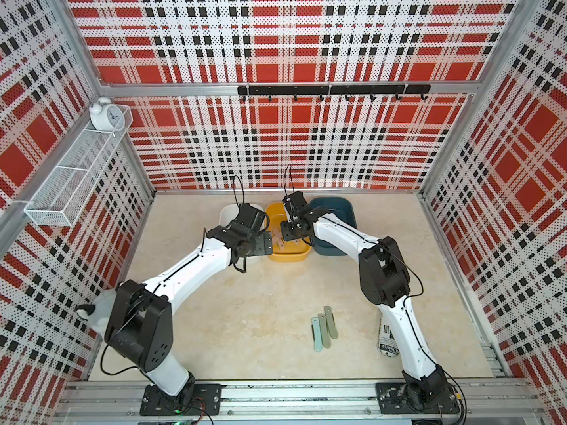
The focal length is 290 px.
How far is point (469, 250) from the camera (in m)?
1.009
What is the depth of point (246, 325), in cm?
87.6
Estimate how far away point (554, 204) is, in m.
0.701
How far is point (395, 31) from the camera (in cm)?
80.6
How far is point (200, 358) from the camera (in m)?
0.824
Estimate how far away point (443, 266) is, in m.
1.008
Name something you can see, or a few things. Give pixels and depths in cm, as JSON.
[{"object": "black hook rail", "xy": [321, 90], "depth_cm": 90.6}, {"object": "white alarm clock", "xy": [105, 116], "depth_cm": 81.0}, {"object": "white wire mesh shelf", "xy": [63, 190], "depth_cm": 71.8}]
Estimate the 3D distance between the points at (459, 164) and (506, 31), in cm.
41.5
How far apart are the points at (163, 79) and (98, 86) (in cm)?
19.2
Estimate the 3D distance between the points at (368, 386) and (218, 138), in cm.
93.7
